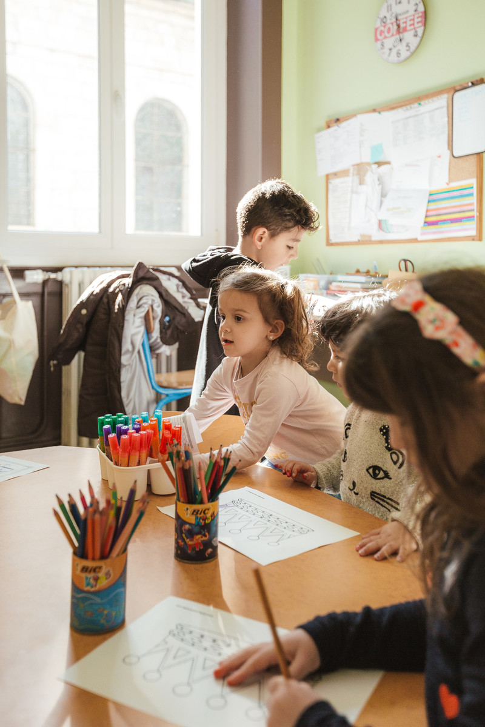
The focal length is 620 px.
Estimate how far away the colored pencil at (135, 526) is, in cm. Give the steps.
Edges: (146, 500), (124, 551)
Real size parallel to the image plane ~ 6.4 cm
Apparent size = sqrt((146 - 124)**2 + (551 - 500)**2) = 56 px
Distance from the camera = focal length * real size / apparent size = 620 * 6.4 / 56 = 70.9 cm
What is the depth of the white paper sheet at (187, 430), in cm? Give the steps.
Edges: (177, 415), (198, 453)
Real size parallel to the image plane ~ 8.8 cm
Apparent size = sqrt((198 - 177)**2 + (453 - 415)**2) = 43 px
Distance from the camera = focal length * real size / apparent size = 620 * 8.8 / 43 = 126.9 cm
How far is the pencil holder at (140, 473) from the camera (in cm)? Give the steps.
Edges: (100, 469), (174, 490)
Real size parallel to the image plane ~ 13.4 cm
Apparent size = sqrt((174 - 100)**2 + (490 - 469)**2) = 77 px
Distance from the camera = focal length * real size / apparent size = 620 * 13.4 / 77 = 107.9 cm
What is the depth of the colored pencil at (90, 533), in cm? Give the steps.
Edges: (89, 507), (89, 559)
Real size parallel to the image plane ~ 5.8 cm
Apparent size = 559 - 507 = 52 px
Distance from the camera = focal length * real size / apparent size = 620 * 5.8 / 52 = 69.2 cm
